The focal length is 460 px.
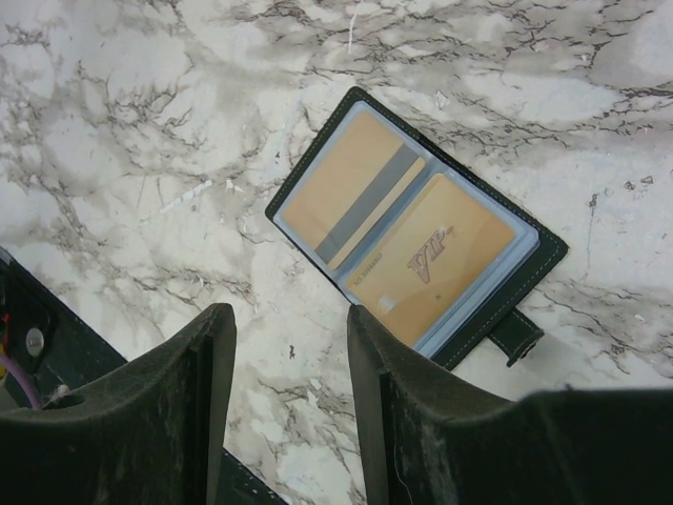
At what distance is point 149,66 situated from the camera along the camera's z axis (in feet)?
1.254

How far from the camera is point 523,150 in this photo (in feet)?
0.813

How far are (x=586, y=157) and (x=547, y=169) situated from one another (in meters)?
0.018

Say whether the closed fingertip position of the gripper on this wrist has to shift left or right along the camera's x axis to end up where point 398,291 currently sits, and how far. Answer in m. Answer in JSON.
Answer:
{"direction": "right", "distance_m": 0.050}

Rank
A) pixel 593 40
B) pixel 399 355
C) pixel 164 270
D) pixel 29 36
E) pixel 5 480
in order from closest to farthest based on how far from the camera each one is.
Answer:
pixel 5 480 → pixel 399 355 → pixel 593 40 → pixel 164 270 → pixel 29 36

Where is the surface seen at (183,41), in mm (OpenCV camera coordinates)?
(-126, -173, 365)

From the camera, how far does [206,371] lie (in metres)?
0.108

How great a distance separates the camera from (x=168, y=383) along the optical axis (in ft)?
0.268

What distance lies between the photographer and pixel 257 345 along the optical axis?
31.8 centimetres

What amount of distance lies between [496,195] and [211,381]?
0.191m

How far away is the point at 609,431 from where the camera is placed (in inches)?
1.30

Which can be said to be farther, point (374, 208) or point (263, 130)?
point (263, 130)

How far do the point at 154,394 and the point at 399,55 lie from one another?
0.261 m

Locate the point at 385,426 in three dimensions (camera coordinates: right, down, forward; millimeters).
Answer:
(9, 32, 84)

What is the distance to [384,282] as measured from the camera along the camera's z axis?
10.51 inches

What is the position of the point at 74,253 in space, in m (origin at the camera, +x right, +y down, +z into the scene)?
(-0.251, 0.000, 0.418)

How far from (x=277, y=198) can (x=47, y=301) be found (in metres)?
0.289

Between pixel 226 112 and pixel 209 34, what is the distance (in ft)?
0.227

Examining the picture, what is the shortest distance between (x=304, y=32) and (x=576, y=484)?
1.082 ft

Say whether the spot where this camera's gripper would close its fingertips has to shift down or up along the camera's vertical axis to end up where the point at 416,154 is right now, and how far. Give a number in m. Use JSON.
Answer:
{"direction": "up", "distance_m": 0.076}

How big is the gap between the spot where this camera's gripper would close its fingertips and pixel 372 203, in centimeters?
13.9

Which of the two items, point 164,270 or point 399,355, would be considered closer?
point 399,355

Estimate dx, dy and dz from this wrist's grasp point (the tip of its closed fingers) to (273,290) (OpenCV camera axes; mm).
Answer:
(-28, 7, 165)

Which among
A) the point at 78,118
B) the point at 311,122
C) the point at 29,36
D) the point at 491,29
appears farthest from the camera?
the point at 29,36

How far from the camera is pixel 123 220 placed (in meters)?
0.388

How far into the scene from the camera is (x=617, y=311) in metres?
0.226
